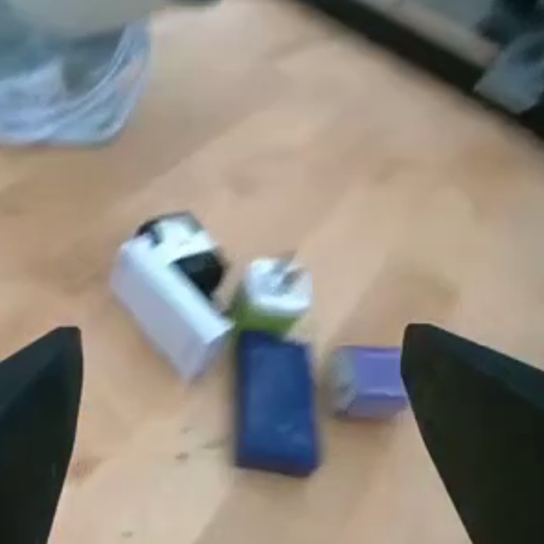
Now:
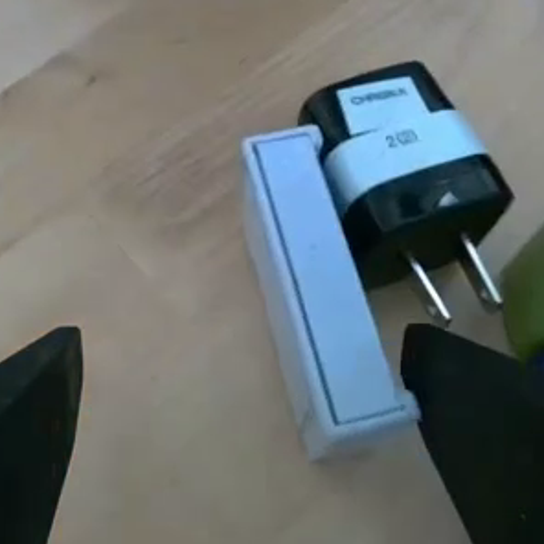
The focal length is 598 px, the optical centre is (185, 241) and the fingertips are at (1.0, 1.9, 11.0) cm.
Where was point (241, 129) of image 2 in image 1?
[101, 242]
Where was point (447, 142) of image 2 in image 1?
[202, 243]
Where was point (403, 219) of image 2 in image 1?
[185, 275]
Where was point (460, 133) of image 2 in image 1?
[206, 240]
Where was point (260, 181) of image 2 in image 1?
[133, 257]
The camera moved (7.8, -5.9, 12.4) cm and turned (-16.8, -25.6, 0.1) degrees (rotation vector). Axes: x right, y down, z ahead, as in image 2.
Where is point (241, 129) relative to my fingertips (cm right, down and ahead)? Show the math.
Same point in image 1: (101, 242)
Lens distortion: small
Corrected for the turn = (101, 242) rotated by (16.8, 25.6, -0.1) degrees = (379, 55)
Shift in x = 379 - 241 = 138 px
Pixels from centre = 379 - 185 = 194 px
Depth = (focal length * move right - pixels from centre * move ahead) / shift = (598 * 7.8 - 194 * 12.4) / 138 = (4664.4 - 2405.6) / 138 = 2258.8 / 138 = 16.4 cm
Right of the camera = (x - centre x) * depth / focal length = (241 - 185) * 16.4 / 598 = 1.5 cm
Down from the camera = (y - centre y) * depth / focal length = (129 - 241) * 16.4 / 598 = -3.1 cm
Offset = (right, down, depth) - fingertips = (1.5, -3.1, 16.4) - (1.0, 1.9, 11.0) = (0.5, -5.0, 5.4) cm
Between the fingers? no
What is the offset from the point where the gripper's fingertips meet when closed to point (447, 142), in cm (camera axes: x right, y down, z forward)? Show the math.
Same point in image 1: (202, 243)
Lens distortion: small
Corrected for the turn = (202, 243) rotated by (16.8, 25.6, -0.1) degrees = (503, 47)
Shift in y = 47 - 142 = -95 px
Pixels from centre = 47 - 241 = -194 px
Depth = (focal length * move down - pixels from centre * move ahead) / shift = (598 * (-5.9) - (-194) * 12.4) / (-95) = (-3528.2 - (-2405.6)) / (-95) = -1122.6 / (-95) = 11.8 cm
Right of the camera = (x - centre x) * depth / focal length = (447 - 185) * 11.8 / 598 = 5.2 cm
Down from the camera = (y - centre y) * depth / focal length = (142 - 241) * 11.8 / 598 = -2.0 cm
Offset = (right, down, depth) - fingertips = (5.2, -2.0, 11.8) - (1.0, 1.9, 11.0) = (4.2, -3.9, 0.8) cm
Between the fingers? no
